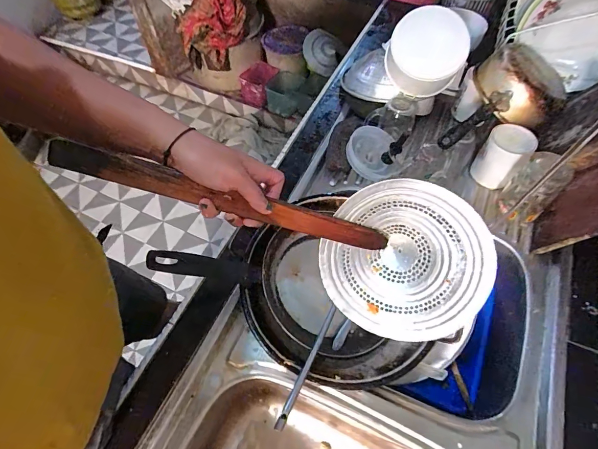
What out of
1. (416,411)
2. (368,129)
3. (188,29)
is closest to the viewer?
(416,411)

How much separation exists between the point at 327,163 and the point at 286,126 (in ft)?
4.27

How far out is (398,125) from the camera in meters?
0.76

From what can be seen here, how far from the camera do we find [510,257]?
600 mm

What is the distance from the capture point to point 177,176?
0.35 m

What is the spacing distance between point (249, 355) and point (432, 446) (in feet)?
0.91

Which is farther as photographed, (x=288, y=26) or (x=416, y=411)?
(x=288, y=26)

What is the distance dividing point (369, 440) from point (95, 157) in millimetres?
558

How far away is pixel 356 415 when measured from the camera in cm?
49.1

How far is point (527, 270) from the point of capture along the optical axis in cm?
58.7

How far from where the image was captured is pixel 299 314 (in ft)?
1.79

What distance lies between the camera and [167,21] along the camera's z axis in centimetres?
185.9

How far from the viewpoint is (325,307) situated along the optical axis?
1.818ft

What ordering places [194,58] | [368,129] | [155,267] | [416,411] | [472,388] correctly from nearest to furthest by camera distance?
[155,267]
[416,411]
[472,388]
[368,129]
[194,58]

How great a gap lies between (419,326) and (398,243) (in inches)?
4.29

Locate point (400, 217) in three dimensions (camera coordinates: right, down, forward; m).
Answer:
(0.129, -0.009, 0.434)

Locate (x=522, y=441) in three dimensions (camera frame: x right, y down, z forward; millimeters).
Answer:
(299, 290, 458)

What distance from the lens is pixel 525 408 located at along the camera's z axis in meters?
0.48

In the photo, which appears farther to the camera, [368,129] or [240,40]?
[240,40]

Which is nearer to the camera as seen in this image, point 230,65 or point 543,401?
point 543,401

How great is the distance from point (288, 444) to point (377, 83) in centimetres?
72.9

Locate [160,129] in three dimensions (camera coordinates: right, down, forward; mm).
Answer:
(-138, -95, 342)

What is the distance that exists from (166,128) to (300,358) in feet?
1.18
